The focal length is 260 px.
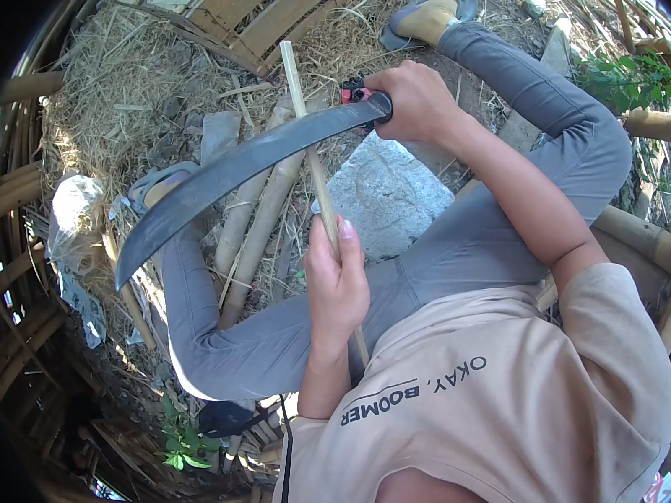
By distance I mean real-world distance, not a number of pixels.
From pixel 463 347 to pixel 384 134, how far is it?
237 millimetres

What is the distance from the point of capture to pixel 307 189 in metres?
0.542

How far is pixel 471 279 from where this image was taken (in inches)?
12.50

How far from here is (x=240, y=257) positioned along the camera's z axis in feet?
1.873

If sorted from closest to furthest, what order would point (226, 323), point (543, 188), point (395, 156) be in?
point (543, 188)
point (395, 156)
point (226, 323)

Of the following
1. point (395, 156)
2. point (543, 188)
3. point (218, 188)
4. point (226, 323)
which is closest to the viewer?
point (218, 188)

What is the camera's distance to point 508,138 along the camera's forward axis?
1.432 ft

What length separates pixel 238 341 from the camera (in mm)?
395

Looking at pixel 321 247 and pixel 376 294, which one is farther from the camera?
pixel 376 294

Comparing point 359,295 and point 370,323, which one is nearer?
point 359,295

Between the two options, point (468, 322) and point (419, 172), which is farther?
point (419, 172)

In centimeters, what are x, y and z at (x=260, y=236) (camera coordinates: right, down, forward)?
(-16.2, -3.3, 54.2)

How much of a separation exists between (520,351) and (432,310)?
140 mm

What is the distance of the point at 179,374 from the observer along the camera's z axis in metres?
0.393

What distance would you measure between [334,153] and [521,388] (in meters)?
0.508

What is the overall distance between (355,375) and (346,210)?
28.1 centimetres

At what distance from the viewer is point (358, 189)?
440 millimetres

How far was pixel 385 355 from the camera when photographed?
0.312m

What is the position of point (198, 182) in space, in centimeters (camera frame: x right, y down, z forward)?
(-10.4, -5.2, 17.0)

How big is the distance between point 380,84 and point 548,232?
0.812ft

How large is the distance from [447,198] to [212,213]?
1.831 feet

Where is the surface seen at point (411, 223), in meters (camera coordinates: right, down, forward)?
(0.136, -0.051, 0.449)

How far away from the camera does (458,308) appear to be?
0.923ft
